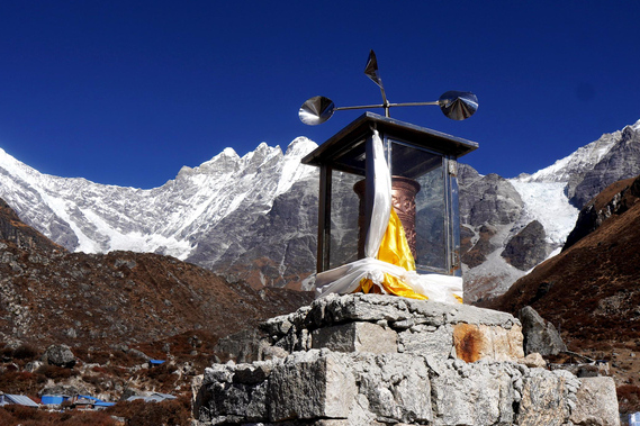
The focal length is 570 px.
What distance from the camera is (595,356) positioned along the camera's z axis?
32759mm

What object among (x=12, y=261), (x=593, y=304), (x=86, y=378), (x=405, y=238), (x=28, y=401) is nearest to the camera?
(x=405, y=238)

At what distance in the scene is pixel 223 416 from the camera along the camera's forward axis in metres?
4.06

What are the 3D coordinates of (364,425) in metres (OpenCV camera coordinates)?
(0.25, 1.22, 3.31)

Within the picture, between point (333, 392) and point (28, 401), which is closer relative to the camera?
point (333, 392)

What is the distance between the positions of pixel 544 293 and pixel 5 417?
55059 millimetres

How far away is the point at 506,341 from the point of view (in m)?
4.70

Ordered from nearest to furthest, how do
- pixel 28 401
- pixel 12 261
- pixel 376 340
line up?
pixel 376 340 → pixel 28 401 → pixel 12 261

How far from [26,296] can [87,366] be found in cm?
1255

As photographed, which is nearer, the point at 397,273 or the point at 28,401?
the point at 397,273

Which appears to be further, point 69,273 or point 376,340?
point 69,273

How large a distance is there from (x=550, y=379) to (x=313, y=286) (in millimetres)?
2181

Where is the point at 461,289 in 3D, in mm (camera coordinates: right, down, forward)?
(1204, 653, 4971)

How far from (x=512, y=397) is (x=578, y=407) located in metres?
0.67

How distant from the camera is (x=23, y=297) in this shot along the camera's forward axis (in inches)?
1486

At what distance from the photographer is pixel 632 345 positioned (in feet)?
116

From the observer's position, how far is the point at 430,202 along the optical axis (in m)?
5.15

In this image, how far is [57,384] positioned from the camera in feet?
80.9

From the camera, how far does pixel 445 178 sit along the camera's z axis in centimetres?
518

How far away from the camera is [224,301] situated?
53.9 metres

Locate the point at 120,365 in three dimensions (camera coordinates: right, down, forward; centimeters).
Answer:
(-1083, 832, 3055)

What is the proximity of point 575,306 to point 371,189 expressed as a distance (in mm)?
51828

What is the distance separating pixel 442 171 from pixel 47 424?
16.4 metres
